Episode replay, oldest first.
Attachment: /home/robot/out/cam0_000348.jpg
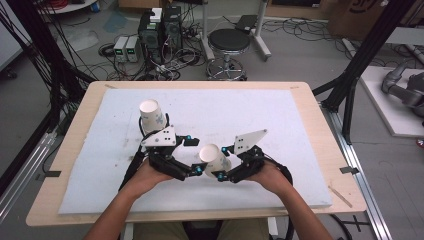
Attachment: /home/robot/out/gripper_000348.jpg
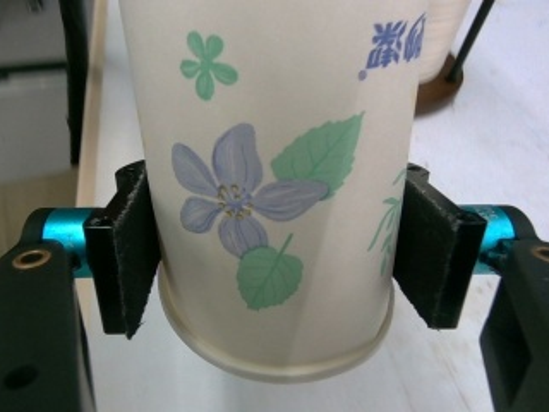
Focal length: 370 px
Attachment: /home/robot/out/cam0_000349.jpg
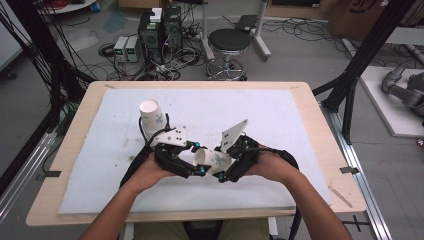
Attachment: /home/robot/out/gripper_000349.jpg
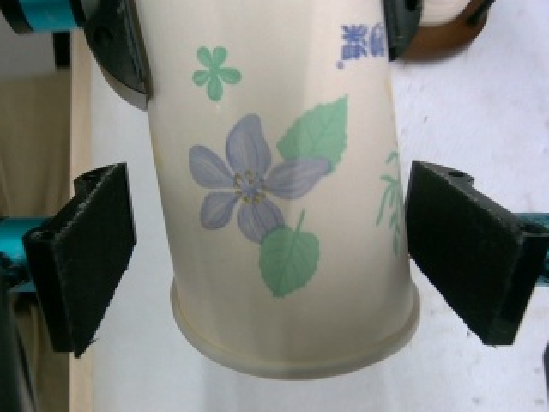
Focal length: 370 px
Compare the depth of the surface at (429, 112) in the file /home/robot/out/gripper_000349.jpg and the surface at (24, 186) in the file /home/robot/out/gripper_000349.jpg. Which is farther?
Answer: The surface at (24, 186) in the file /home/robot/out/gripper_000349.jpg.
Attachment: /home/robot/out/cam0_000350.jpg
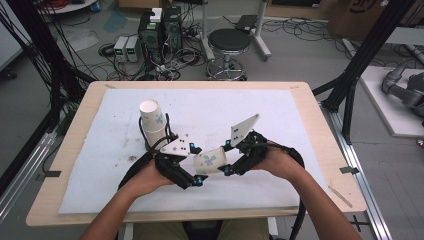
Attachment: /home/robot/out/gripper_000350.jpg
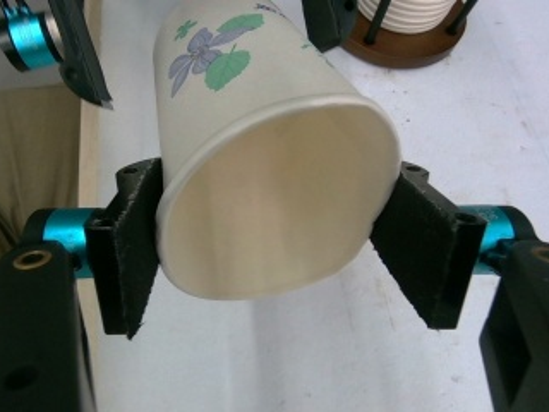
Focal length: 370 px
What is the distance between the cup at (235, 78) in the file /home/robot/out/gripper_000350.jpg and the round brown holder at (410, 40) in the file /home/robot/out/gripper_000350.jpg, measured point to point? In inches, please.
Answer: Straight line: 9.8 in.
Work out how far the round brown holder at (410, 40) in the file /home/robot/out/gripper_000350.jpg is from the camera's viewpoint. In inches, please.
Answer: 11.1 in or so.
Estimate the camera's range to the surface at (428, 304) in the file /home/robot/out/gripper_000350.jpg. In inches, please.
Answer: About 3.5 in from the camera.
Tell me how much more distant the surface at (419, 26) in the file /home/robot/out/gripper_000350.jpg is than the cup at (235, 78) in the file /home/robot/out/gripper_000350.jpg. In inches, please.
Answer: I'd say 7.9 in.
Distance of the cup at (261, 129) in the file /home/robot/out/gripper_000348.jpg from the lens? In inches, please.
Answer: Maybe 2.6 in.
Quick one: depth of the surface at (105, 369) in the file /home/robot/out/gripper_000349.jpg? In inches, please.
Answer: Depth: 7.1 in.
